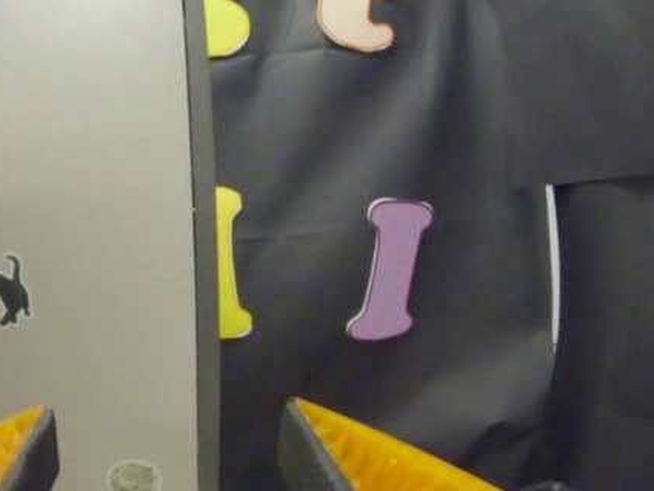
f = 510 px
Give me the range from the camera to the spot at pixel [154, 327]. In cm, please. 32.1 centimetres
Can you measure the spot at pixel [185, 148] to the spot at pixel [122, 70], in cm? 8.2 centimetres
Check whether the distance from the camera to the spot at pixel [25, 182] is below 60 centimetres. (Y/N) Y
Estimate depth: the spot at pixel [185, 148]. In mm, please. 317 millimetres
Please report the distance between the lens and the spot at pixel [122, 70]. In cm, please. 30.4 centimetres
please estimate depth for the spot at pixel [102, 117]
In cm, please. 30.3 centimetres
